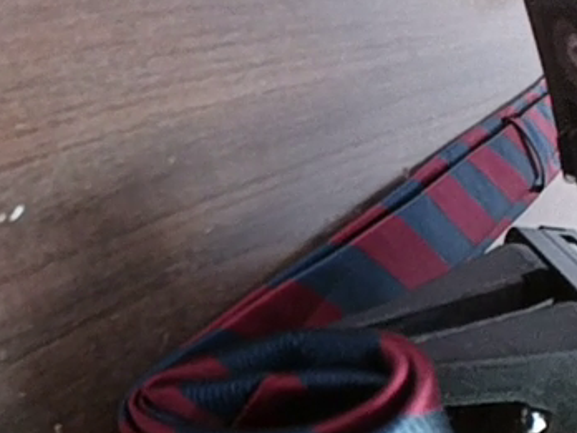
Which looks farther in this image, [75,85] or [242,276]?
[242,276]

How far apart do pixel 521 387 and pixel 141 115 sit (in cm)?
10.4

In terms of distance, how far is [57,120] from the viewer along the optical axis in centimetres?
11.4

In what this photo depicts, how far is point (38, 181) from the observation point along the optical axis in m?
0.109

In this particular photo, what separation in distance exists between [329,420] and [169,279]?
0.060 m

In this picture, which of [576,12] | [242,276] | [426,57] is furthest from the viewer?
[426,57]

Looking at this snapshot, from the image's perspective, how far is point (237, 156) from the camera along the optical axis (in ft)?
0.498

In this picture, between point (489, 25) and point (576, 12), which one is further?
point (489, 25)

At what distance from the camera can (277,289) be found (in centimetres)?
15.2

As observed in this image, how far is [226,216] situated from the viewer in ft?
0.476

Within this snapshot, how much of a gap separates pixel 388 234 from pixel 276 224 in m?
0.050

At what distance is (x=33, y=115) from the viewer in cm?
10.9

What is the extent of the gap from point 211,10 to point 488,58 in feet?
0.709

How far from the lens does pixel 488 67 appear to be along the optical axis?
0.311 meters

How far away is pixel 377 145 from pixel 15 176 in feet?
0.439

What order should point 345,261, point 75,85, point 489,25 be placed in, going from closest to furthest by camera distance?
point 75,85, point 345,261, point 489,25

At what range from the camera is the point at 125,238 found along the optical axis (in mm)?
122

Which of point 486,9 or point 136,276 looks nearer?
point 136,276

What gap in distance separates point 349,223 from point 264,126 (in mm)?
45

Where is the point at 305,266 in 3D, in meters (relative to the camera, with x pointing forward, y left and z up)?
(0.162, -0.005, -0.015)

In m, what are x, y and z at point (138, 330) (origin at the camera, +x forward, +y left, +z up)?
(0.120, 0.034, -0.026)

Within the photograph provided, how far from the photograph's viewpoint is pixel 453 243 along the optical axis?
0.214 m

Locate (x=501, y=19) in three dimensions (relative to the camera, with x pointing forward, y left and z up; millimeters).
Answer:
(352, -147, 137)
